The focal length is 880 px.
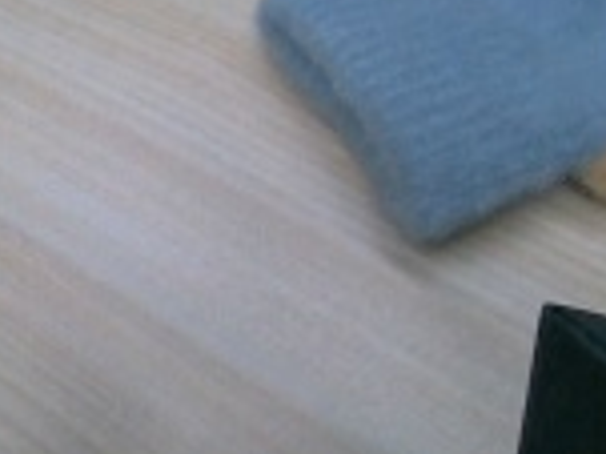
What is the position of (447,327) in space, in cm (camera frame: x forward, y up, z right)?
(13.9, -1.6, 2.1)

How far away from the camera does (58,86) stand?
16.7 cm

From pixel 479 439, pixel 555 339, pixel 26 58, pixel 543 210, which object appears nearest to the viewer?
pixel 555 339

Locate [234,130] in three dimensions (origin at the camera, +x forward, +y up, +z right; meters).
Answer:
(0.160, 0.017, -0.013)

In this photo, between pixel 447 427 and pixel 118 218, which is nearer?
pixel 447 427

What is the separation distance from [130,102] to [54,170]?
20 mm

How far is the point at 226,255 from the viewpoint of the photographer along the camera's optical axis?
0.480 feet

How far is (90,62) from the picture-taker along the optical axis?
170 millimetres

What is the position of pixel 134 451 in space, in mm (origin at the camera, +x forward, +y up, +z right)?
(128, -34, -25)

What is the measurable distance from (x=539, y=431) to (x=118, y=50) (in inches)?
4.41

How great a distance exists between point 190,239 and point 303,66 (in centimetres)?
3.7

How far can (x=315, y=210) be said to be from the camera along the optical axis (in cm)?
15.0

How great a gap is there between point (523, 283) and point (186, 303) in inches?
2.08

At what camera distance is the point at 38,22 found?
0.578ft

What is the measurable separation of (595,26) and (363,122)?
4.0 cm

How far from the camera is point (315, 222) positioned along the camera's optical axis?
0.149m

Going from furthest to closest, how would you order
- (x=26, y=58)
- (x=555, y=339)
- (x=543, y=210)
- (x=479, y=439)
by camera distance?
(x=26, y=58) → (x=543, y=210) → (x=479, y=439) → (x=555, y=339)

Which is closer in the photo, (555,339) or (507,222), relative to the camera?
(555,339)

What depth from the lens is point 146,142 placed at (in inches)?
6.26

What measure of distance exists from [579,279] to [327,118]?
0.050 metres

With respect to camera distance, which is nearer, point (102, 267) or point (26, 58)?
point (102, 267)

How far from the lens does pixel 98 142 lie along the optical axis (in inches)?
6.27

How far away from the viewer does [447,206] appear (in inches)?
5.49
